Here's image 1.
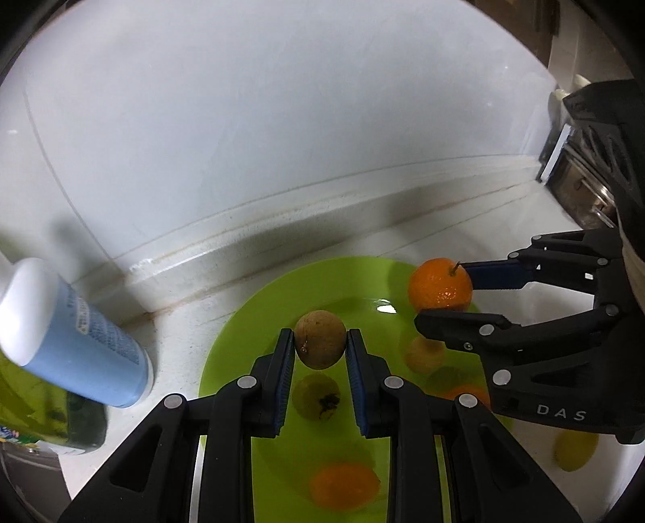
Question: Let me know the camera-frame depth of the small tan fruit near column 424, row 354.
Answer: 14.7 centimetres

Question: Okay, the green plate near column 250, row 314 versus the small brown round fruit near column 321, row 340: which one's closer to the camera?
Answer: The small brown round fruit

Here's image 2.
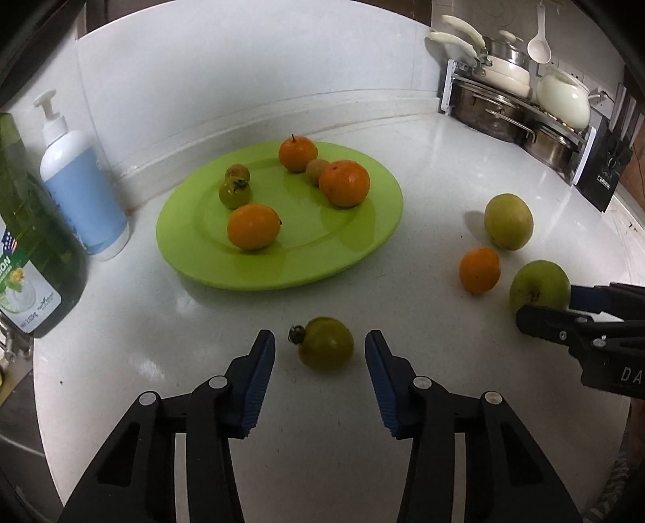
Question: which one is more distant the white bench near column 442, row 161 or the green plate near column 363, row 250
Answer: The white bench

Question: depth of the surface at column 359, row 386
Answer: 12.1 centimetres

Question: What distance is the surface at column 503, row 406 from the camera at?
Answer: 5.5 centimetres

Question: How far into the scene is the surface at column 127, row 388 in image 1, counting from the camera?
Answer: 11.6 centimetres

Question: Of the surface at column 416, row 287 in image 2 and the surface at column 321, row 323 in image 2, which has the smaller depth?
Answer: The surface at column 321, row 323 in image 2

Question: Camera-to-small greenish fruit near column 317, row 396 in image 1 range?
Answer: 12.7 centimetres

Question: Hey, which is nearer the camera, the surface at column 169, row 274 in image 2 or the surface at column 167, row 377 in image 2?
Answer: The surface at column 167, row 377 in image 2

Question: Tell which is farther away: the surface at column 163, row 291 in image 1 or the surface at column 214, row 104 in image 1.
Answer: The surface at column 163, row 291 in image 1

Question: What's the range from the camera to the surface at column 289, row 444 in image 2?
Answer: 10.1 centimetres

